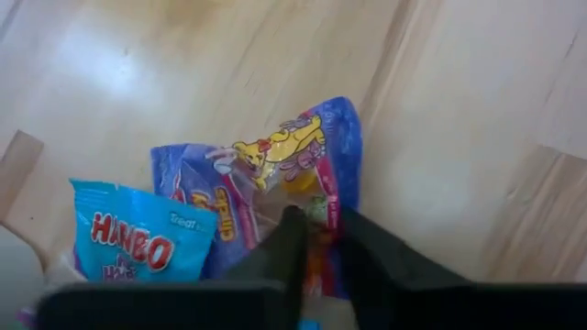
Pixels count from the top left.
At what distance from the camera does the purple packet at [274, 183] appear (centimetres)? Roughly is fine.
10 cm

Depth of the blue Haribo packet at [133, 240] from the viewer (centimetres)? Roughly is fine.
11 cm

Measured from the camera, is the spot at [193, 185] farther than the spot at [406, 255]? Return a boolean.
true

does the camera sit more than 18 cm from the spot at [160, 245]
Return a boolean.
false

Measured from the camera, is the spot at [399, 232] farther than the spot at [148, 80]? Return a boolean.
false

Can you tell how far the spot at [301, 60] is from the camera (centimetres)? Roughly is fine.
12 cm

